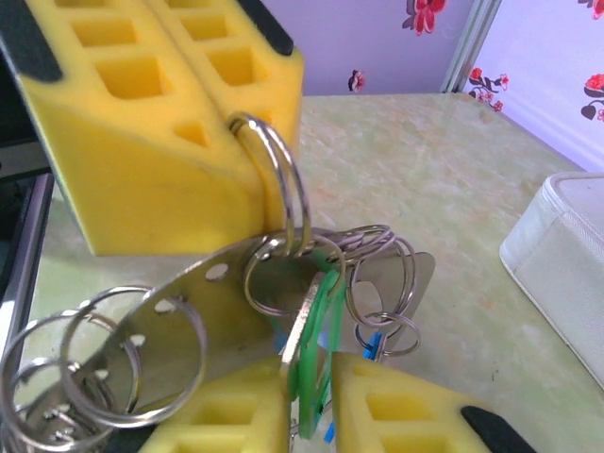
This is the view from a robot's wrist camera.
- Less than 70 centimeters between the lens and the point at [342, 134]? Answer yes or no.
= yes
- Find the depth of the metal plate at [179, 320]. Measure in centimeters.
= 7.3
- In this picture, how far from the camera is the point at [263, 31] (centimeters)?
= 7.7
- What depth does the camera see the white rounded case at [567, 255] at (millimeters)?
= 311
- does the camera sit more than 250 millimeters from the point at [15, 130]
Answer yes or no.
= no
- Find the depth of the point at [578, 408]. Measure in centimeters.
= 27.8
